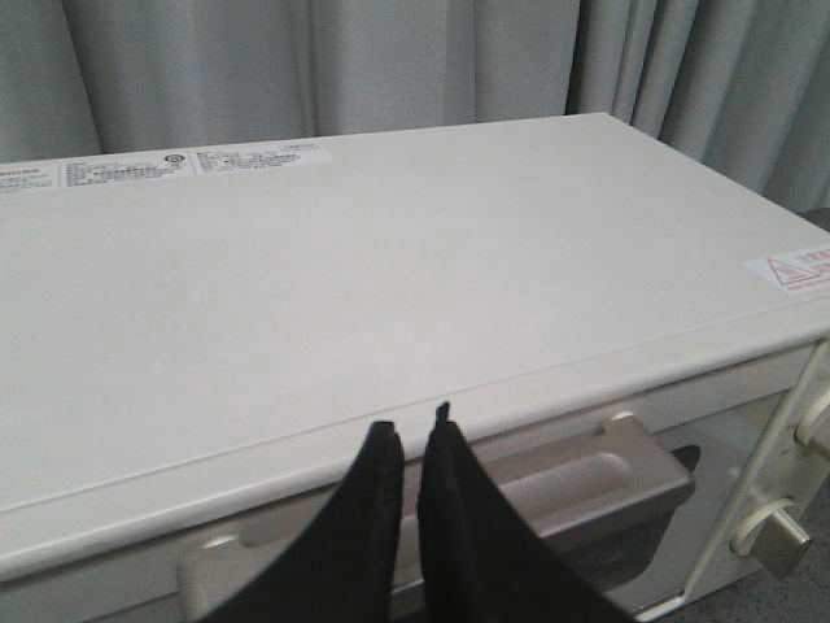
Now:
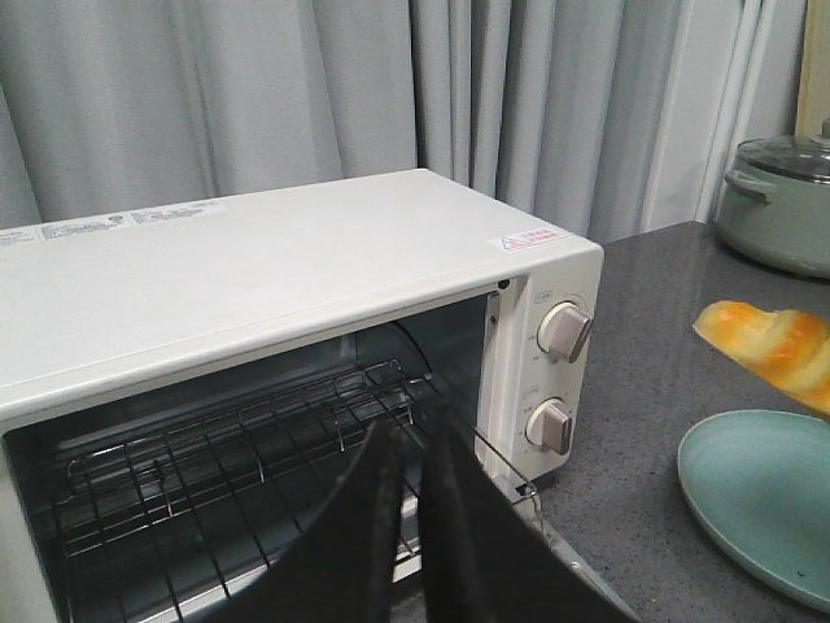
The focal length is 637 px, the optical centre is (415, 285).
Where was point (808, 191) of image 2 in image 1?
out of view
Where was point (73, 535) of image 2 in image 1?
hidden
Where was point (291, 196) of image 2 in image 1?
[421, 144]
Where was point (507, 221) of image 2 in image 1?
[762, 223]
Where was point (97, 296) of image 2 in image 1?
[120, 313]
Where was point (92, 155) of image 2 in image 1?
[161, 53]
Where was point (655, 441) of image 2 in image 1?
out of view
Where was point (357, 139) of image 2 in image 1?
[497, 57]
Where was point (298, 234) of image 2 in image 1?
[436, 215]
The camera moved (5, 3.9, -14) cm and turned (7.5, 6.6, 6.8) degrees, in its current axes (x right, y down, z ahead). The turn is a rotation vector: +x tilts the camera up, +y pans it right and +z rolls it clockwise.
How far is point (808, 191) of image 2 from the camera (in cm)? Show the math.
In image 1: out of view, so can't triangulate
Estimated depth ~ 78.5 cm
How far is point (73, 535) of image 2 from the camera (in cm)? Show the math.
In image 1: hidden, so can't triangulate
Estimated depth ~ 40.1 cm
